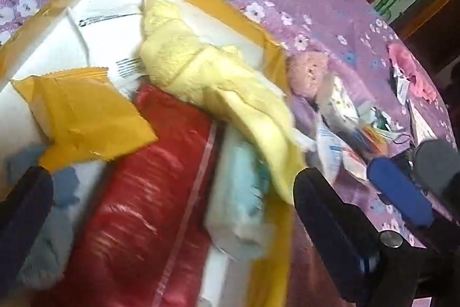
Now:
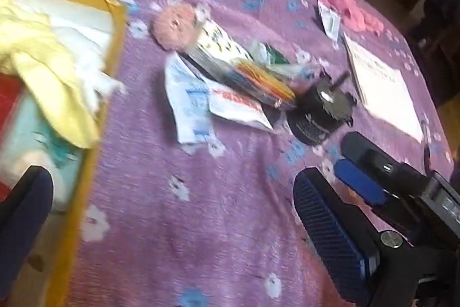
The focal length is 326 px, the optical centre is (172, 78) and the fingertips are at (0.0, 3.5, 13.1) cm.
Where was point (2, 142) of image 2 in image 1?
[209, 191]
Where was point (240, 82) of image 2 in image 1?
[361, 142]
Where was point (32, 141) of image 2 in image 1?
[250, 195]
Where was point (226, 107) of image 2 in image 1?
[353, 166]
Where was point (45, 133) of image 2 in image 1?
[260, 187]
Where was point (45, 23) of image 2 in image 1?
[239, 58]
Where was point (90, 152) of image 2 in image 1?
[287, 206]
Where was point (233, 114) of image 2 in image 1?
[357, 172]
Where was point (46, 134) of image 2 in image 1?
[260, 189]
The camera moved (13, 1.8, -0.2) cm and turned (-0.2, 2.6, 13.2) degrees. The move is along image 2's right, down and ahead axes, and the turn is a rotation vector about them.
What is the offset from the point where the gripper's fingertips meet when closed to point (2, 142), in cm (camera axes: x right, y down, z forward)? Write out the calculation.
In image 1: (209, 191)
Lens distortion: too large to triangulate
Depth ≈ 17.1 cm
Right of the camera ≈ -10.0 cm
Down from the camera ≈ 3.8 cm
Offset = (right, down, depth) - fingertips = (-10.0, 3.8, 17.1) - (0.0, 3.5, 13.1) = (-10.0, 0.3, 4.0) cm
Between the fingers? no
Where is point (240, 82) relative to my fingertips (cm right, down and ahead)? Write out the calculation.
In image 1: (361, 142)
Lens distortion: too large to triangulate
Depth ≈ 31.0 cm
Right of the camera = (x - centre x) · depth / focal length = (240 - 172) · 31.0 / 326 = 6.5 cm
Down from the camera = (y - centre y) · depth / focal length = (82 - 78) · 31.0 / 326 = 0.4 cm
Offset = (right, down, depth) - fingertips = (6.5, 0.4, 31.0) - (0.0, 3.5, 13.1) = (6.5, -3.1, 17.9) cm
Between the fingers? no
